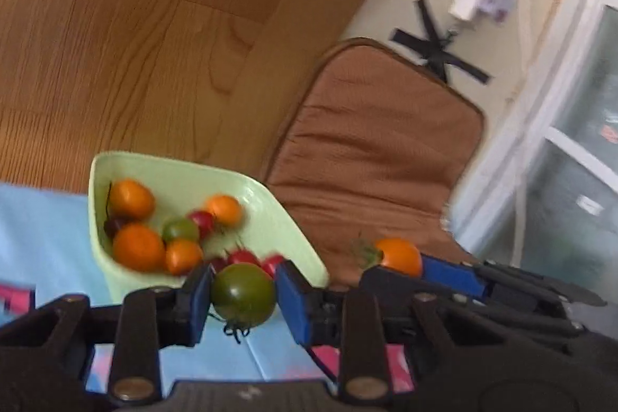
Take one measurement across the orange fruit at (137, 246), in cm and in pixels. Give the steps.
Actual size ≈ 4.0 cm
Edges: (115, 236), (164, 260)
Apparent size = √((164 - 115)² + (260 - 236)²) = 55 px
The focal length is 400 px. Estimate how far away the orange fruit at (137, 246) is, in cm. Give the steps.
Distance from the camera = focal length · actual size / apparent size = 400 · 4.0 / 55 = 29.1 cm
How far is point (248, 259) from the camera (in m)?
0.315
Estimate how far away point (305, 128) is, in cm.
44.5
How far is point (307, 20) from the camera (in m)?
0.373
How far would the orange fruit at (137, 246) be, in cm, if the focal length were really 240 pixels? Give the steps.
Distance from the camera = focal length · actual size / apparent size = 240 · 4.0 / 55 = 17.5 cm
